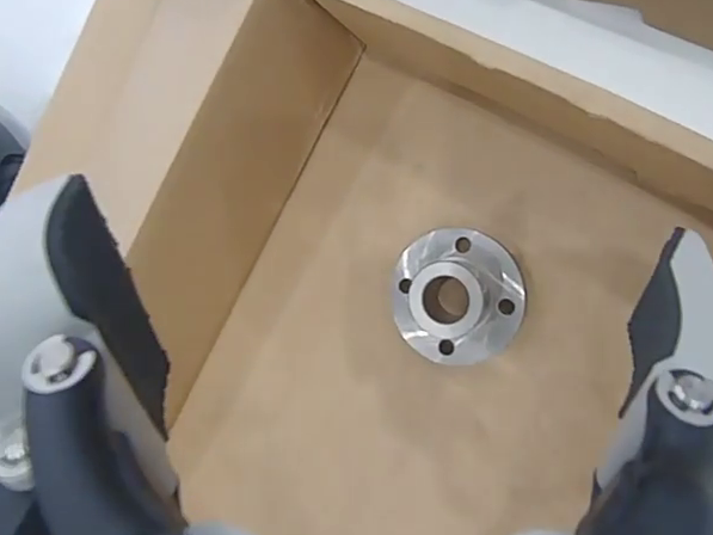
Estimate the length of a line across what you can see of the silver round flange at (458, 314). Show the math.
True span ≈ 5.5 cm
Edges: (458, 228), (458, 364)
Span in pixels = 364 − 228 = 136 px
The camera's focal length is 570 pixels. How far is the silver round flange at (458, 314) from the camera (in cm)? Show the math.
Distance = focal length × true span / span in pixels = 570 × 5.5 / 136 = 23.1 cm
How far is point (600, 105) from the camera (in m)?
0.161
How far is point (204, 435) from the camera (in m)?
0.282
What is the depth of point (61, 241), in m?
0.087
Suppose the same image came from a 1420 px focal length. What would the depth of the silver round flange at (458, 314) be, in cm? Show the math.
Distance = focal length × true span / span in pixels = 1420 × 5.5 / 136 = 57.4 cm
